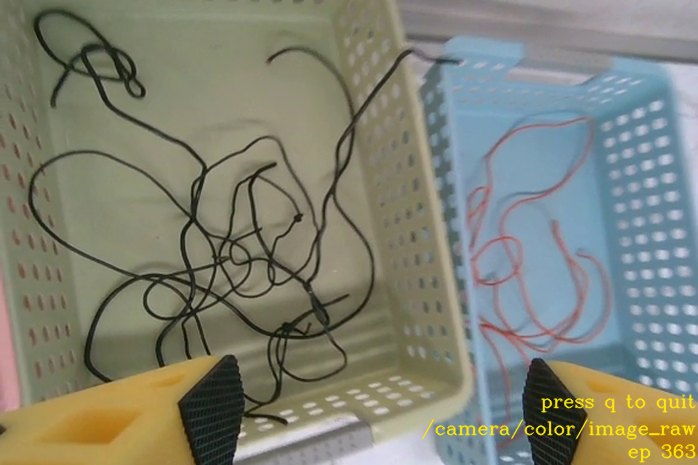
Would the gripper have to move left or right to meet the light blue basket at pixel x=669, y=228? Right.
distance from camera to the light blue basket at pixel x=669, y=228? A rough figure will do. 37 cm.
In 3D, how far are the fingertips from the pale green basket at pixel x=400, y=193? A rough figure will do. 21 cm.
